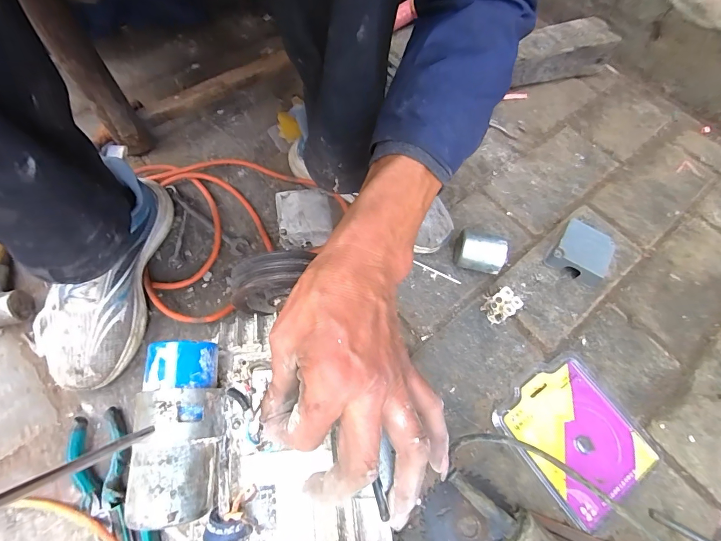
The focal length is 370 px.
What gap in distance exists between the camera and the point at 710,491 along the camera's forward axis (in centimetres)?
43.5

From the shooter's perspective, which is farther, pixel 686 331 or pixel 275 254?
pixel 686 331

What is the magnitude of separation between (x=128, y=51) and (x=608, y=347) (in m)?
0.94

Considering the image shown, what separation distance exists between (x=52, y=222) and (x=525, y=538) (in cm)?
46.3

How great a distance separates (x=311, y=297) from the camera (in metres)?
0.22

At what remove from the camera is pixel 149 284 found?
1.579 ft

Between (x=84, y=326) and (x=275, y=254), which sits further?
(x=84, y=326)

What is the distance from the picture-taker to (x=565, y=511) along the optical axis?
417 millimetres

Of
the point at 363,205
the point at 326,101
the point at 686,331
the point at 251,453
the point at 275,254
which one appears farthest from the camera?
the point at 686,331

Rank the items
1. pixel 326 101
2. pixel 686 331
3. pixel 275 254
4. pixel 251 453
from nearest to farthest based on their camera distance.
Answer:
1. pixel 251 453
2. pixel 326 101
3. pixel 275 254
4. pixel 686 331

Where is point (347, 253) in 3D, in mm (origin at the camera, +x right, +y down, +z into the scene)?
(-8, -11, 231)

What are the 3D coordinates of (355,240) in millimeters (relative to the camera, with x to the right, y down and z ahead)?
(-3, -19, 236)

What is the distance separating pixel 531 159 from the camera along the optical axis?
645 mm

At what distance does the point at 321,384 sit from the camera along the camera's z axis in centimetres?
19.9

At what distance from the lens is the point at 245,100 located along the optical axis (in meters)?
0.65

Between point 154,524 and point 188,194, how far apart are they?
44.5 centimetres

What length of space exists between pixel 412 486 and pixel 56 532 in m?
0.42

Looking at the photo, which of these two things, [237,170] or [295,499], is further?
[237,170]

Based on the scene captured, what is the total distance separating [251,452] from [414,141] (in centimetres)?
24.8

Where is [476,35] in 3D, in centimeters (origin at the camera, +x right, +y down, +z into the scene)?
(7.6, -15.5, 24.5)

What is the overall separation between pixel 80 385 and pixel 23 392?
0.322 feet

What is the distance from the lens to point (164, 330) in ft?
1.56

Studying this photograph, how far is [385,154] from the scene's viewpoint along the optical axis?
25.8cm
